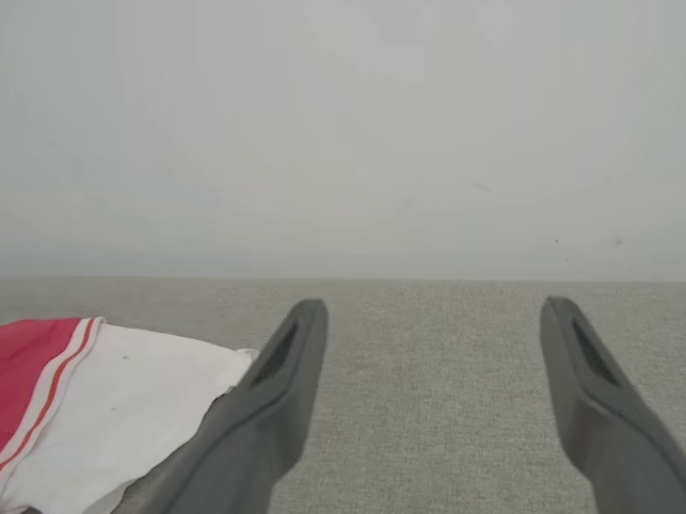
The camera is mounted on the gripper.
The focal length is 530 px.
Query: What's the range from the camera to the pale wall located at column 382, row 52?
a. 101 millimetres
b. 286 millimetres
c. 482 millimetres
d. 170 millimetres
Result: c
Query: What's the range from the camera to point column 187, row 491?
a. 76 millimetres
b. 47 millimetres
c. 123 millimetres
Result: a
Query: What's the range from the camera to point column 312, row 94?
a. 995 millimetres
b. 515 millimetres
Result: b
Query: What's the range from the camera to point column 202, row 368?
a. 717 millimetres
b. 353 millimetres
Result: b
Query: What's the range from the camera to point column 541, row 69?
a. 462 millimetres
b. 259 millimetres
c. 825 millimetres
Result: a
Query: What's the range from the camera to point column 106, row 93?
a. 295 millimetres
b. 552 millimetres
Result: b
